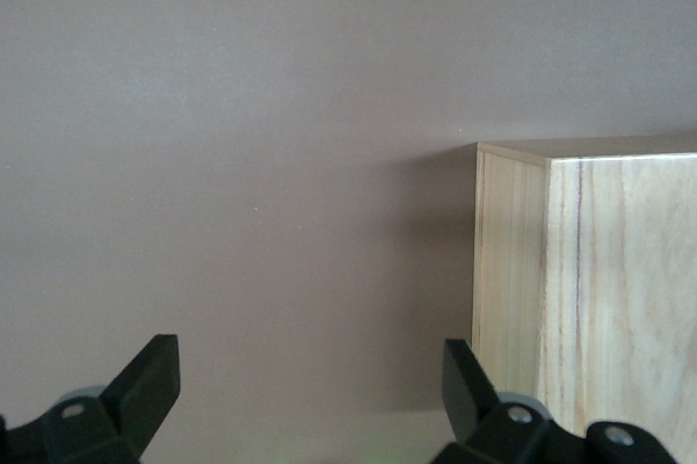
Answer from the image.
Input: How big is the sideways gap from the hand to the wooden box at <592, 283>, and which way? Report lengths in mm.
Output: right 254 millimetres
Input: How far does the wooden box at <592, 283> lie from the point of view of this shot? Report lengths in mm.
Output: about 433 millimetres
